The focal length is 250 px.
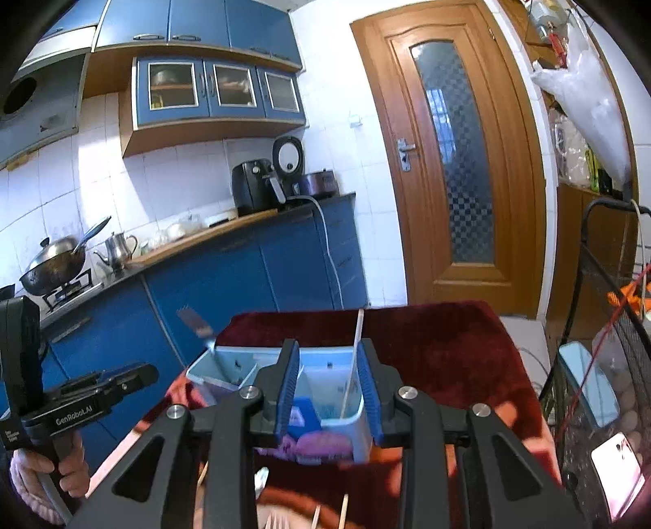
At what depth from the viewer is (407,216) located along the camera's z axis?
131.7cm

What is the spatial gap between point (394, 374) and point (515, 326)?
1.471 m

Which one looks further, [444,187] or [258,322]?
[444,187]

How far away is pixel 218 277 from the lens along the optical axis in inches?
31.81

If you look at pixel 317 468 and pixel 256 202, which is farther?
pixel 256 202

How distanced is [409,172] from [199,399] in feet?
4.380

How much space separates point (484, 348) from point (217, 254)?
804mm

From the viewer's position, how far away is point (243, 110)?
3.266ft

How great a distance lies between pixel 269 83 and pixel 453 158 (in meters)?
1.121

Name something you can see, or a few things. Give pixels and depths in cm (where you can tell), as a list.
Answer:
- dark fork [195, 321]: 26.5 cm
- white chopstick [359, 329]

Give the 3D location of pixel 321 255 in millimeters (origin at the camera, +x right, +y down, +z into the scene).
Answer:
(-25, -140, 1275)

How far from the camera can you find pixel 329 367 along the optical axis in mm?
239

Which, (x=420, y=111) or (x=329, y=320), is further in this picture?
(x=420, y=111)

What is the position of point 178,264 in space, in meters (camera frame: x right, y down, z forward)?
(-0.461, -0.056, 0.678)

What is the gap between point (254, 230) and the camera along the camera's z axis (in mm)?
925

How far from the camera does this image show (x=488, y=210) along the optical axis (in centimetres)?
105.8

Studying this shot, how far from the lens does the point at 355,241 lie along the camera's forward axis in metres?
1.542

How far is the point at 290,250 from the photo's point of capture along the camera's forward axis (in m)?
1.094
